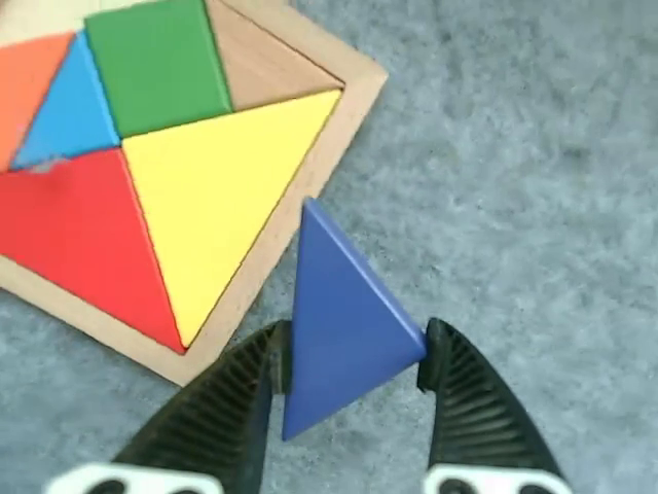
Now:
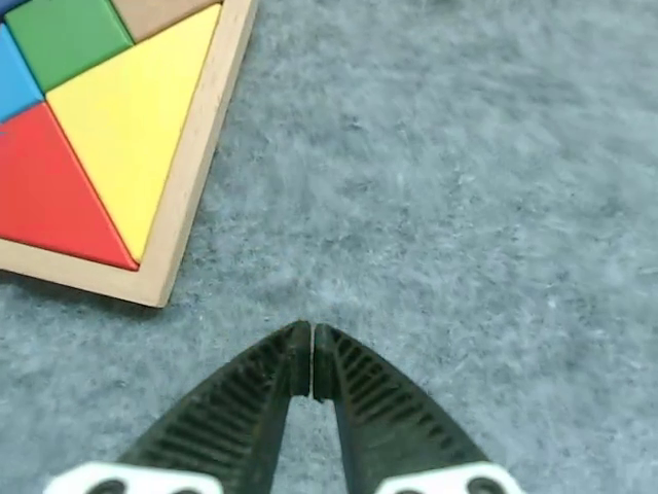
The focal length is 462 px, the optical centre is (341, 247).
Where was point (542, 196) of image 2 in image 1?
[582, 385]
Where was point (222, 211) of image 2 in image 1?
[278, 307]
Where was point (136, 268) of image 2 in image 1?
[183, 352]
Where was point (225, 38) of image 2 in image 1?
[335, 136]
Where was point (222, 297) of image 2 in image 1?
hidden
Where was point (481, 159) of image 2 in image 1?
[543, 334]
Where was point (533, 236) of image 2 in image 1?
[557, 418]
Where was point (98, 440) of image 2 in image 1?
hidden
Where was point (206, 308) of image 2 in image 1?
hidden
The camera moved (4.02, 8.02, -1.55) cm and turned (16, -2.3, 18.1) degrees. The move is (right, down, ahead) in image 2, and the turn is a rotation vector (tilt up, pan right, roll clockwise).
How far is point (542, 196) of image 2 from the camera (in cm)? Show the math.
In image 1: (582, 385)
Lens distortion: small
Without the rotation = (582, 385) rotated by (-16, 2.3, -18.1) degrees = (692, 444)
Disparity in y = 444 - 196 = 248 px
Pixels from centre = 444 - 247 = 197 px
Depth = (focal length * move down - pixels from centre * move ahead) / disparity = (462 * 8.02 - 197 * (-1.55)) / 248 = (3705.24 - (-305.35)) / 248 = 4010.59 / 248 = 16.2 cm
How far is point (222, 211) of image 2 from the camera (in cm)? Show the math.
In image 1: (278, 307)
Lens distortion: small
Without the rotation = (278, 307) rotated by (-16, 2.3, -18.1) degrees = (337, 460)
Disparity in y = 460 - 211 = 249 px
Pixels from centre = 460 - 247 = 213 px
Depth = (focal length * move down - pixels from centre * move ahead) / disparity = (462 * 8.02 - 213 * (-1.55)) / 249 = (3705.24 - (-330.15)) / 249 = 4035.39 / 249 = 16.2 cm
